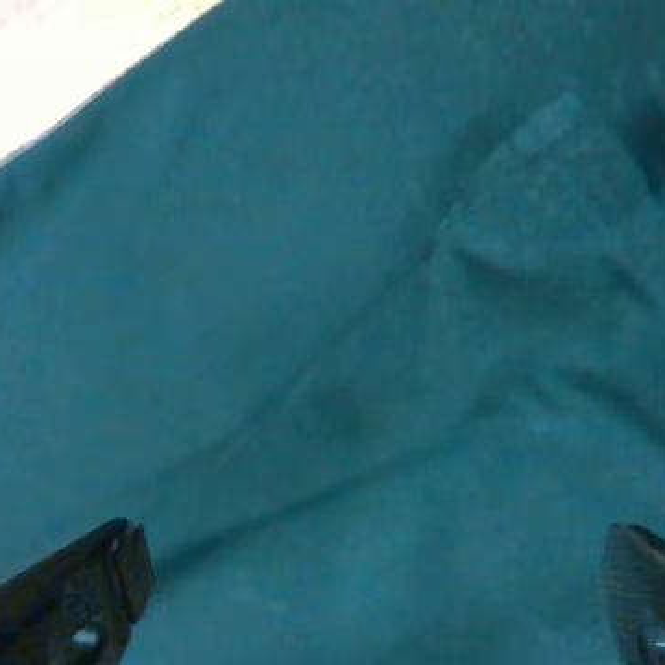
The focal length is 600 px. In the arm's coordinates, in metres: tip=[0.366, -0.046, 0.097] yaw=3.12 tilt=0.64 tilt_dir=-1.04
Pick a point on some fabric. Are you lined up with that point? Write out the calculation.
Fabric: at (377, 314)
Going straight down, the gripper lands at: (494, 472)
Gap right in the picture ≈ -0.041 m
Gap up in the picture ≈ 0.053 m
Picture right, in the arm's axes = (cos(yaw), sin(yaw)) = (cos(3.12), sin(3.12)) = (-1.000, 0.022)
Picture up, in the arm's axes = (-sin(yaw), cos(yaw)) = (-0.022, -1.000)
Move = gap right × picture right + gap up × picture up = -0.041 × (-1.000, 0.022) + 0.053 × (-0.022, -1.000) = (0.040, -0.054) m
Goal = tip + move = (0.366, -0.046) + (0.040, -0.054) = (0.406, -0.100) m
Length of the move = √(0.040² + (-0.054)²) = 0.067 m
Lined up (within 0.02 m)? 0.067 ≥ 0.02, so no
